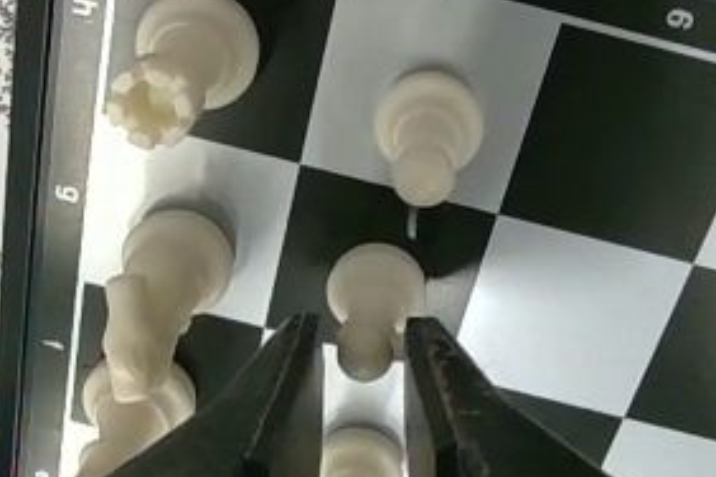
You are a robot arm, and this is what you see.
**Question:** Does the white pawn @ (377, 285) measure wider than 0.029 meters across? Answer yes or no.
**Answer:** no

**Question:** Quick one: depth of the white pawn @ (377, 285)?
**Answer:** 16 centimeters

